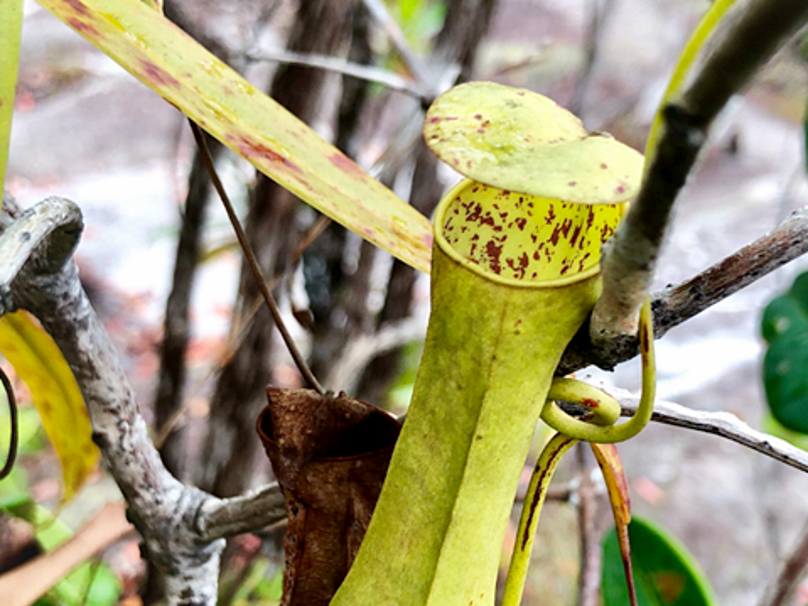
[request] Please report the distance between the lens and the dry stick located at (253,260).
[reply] The camera sees the dry stick located at (253,260) at a depth of 17.0 cm.
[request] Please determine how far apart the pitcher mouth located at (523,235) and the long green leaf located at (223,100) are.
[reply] The estimated distance from the long green leaf located at (223,100) to the pitcher mouth located at (523,235) is 5.1 cm.
